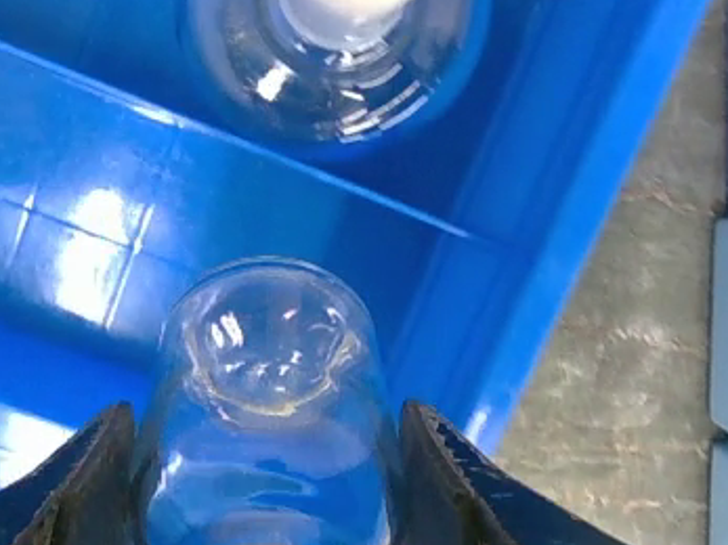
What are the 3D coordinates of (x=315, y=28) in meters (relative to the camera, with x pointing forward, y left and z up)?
(0.176, 0.011, 0.051)

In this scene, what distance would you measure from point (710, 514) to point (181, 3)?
25.1 centimetres

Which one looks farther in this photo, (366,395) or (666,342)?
(666,342)

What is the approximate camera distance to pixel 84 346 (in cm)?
25.6

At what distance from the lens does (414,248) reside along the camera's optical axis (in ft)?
0.879

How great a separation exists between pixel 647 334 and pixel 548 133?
0.357 ft

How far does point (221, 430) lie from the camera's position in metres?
0.124

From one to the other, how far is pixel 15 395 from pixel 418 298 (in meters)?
0.127

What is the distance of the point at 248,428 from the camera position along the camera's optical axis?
0.125 metres

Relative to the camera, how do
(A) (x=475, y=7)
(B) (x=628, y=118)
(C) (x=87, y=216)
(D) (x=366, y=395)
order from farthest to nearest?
(C) (x=87, y=216)
(A) (x=475, y=7)
(B) (x=628, y=118)
(D) (x=366, y=395)

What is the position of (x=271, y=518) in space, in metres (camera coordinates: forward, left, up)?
(0.113, 0.013, -0.035)

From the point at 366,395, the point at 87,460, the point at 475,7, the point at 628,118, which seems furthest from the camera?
the point at 475,7

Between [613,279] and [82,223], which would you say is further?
[613,279]

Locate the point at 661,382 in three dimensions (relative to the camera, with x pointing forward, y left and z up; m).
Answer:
(0.294, -0.103, -0.039)

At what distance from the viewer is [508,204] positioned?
22.0 centimetres

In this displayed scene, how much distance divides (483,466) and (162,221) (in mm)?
168

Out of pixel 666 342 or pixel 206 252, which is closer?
pixel 206 252

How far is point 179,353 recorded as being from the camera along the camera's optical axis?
0.141 meters

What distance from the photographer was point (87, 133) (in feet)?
0.812

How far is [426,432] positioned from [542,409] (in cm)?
17.0

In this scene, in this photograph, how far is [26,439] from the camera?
0.850 ft

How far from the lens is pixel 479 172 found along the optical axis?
10.08 inches

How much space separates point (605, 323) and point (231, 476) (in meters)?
0.197
